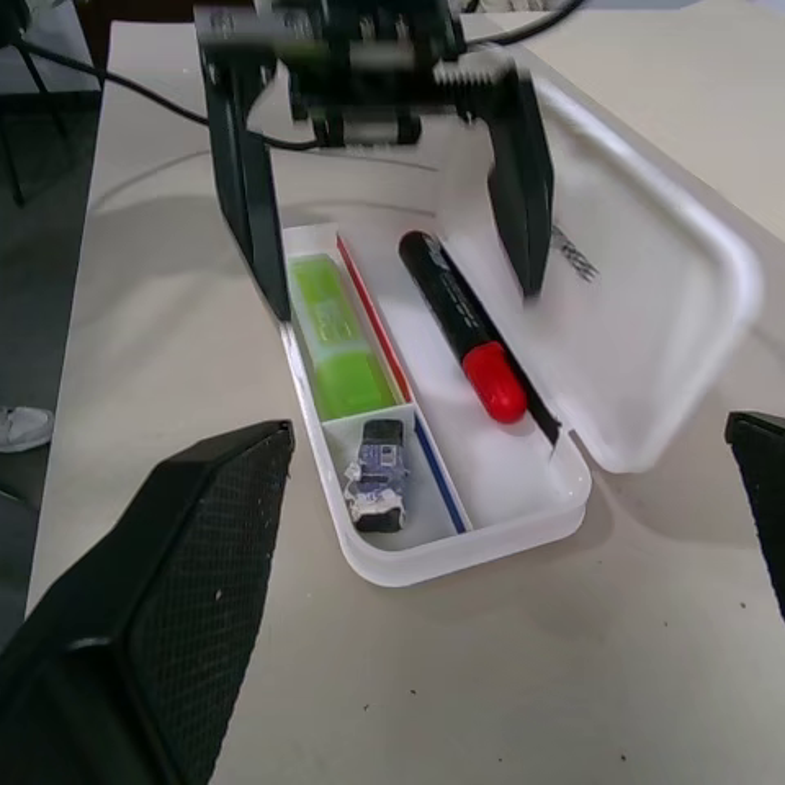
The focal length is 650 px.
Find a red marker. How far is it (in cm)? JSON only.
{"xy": [476, 347], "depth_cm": 20.6}
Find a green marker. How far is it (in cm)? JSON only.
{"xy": [324, 326], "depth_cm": 20.3}
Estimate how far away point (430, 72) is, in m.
0.19
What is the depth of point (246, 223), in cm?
18.8
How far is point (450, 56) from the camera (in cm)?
19.1
